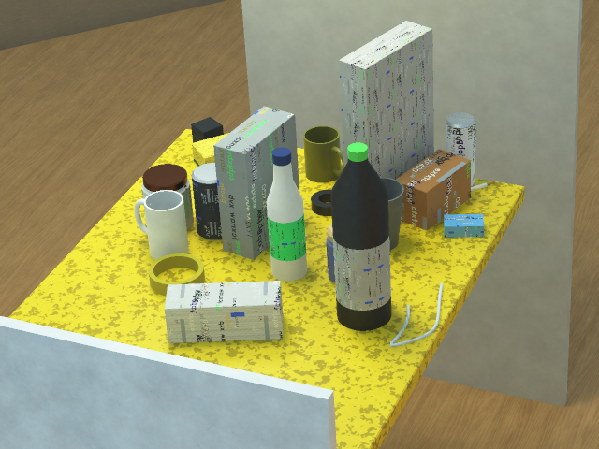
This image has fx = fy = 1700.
more distant: the cube located at 206,129 or the bottle located at 285,221 = The cube
the box located at 463,225 camera distance = 2.90 m
distance from the cube located at 206,129 to the bottle located at 285,221 = 0.48 m
